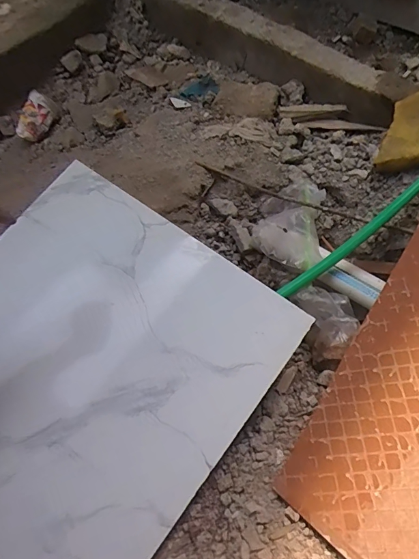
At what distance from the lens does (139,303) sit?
605 millimetres

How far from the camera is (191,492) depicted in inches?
19.77

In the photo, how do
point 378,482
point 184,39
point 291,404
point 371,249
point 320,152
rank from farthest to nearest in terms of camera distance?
1. point 184,39
2. point 320,152
3. point 371,249
4. point 291,404
5. point 378,482

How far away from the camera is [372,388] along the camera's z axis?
0.54 metres

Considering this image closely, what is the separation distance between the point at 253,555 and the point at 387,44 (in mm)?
1022

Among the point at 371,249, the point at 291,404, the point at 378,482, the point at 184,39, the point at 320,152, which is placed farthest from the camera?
the point at 184,39

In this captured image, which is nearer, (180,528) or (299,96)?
(180,528)

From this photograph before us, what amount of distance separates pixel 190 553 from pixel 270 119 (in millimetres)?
743

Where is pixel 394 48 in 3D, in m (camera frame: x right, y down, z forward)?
(0.414, -0.517, 0.876)

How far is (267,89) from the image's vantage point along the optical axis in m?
0.80

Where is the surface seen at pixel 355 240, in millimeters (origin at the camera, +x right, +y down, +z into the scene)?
(228, -60, 611)

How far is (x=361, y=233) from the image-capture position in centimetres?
61.0

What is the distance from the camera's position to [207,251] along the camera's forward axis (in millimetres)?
615

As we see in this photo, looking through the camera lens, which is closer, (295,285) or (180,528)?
(180,528)

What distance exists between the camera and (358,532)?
0.48 meters

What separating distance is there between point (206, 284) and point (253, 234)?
14.6cm

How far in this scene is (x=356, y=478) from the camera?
1.658 ft

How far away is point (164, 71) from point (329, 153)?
0.42 meters

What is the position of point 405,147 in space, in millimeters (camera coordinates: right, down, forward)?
(328, -220, 654)

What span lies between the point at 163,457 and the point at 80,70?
0.83 m

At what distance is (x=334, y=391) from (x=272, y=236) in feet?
0.88

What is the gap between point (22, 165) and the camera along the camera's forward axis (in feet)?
2.69

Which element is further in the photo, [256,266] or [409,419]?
[256,266]
